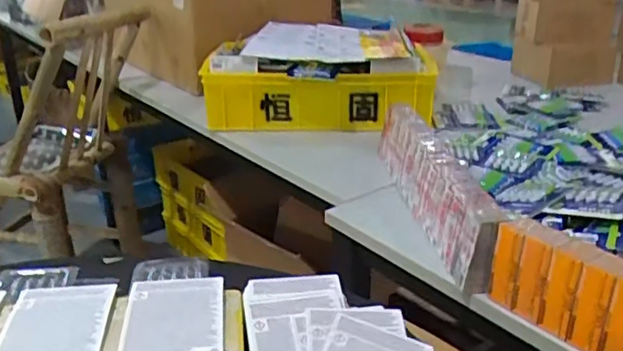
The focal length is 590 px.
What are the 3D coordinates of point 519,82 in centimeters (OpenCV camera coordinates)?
(60.1, -26.7, 170.5)

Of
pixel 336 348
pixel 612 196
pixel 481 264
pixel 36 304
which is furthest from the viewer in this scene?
pixel 612 196

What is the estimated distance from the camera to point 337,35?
1.444 metres

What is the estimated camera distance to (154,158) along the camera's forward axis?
2228mm

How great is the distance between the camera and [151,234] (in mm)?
2451

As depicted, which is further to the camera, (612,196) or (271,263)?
(271,263)

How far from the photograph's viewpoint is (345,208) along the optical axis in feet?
3.377

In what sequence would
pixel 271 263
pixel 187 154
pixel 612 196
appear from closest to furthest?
pixel 612 196, pixel 271 263, pixel 187 154

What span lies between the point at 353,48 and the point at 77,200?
1.858 metres

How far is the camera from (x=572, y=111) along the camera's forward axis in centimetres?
149.3

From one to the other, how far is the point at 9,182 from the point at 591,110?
154.8cm

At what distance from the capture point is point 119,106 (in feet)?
6.975

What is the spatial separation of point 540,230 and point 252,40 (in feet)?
3.113

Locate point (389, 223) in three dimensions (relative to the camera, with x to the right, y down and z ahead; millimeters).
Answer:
(128, 79, 966)

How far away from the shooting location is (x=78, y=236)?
216.4 centimetres

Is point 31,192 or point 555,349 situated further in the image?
point 31,192

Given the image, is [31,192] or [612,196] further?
[31,192]

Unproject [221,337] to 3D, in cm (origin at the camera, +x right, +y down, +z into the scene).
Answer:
(-10.3, 18.5, 67.2)

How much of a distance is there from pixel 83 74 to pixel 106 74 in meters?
0.076

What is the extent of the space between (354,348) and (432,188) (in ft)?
1.181

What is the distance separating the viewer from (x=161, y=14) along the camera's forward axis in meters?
1.748

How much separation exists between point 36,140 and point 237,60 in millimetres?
935

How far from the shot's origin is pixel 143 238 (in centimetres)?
240.6
